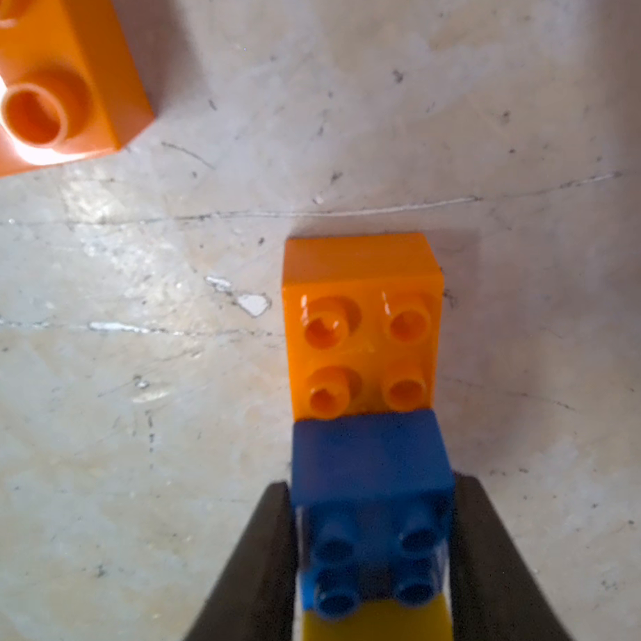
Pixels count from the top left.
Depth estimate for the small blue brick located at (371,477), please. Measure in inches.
3.3 inches.
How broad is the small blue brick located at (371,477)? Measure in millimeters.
28 millimeters.
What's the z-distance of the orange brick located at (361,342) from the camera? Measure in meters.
0.093 meters.
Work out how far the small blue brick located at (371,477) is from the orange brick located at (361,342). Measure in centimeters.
2.3 centimeters.
